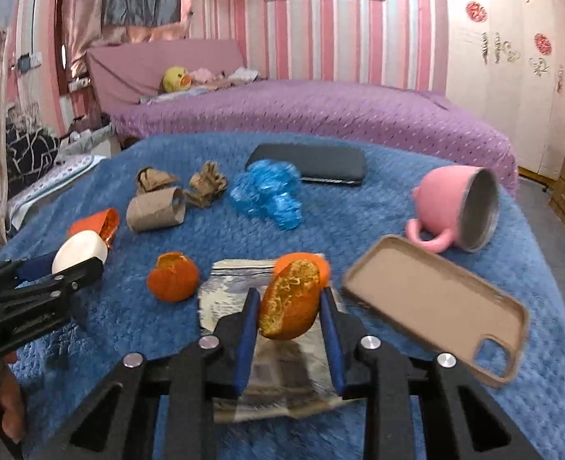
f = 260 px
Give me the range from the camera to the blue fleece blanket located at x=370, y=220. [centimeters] 24.5
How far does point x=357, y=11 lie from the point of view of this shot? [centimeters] 187.4
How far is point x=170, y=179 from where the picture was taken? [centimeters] 29.6
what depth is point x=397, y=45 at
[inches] 77.1
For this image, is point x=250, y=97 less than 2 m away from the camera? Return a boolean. true
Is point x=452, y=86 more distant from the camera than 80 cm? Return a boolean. true
